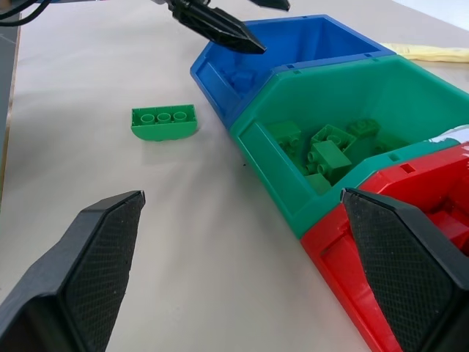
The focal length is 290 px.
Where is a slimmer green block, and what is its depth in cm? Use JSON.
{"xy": [166, 122], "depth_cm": 27.9}
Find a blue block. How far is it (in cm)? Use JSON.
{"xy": [297, 49], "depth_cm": 35.5}
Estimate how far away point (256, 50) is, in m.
0.257
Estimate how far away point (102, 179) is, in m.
0.258
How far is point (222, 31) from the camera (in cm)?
24.6
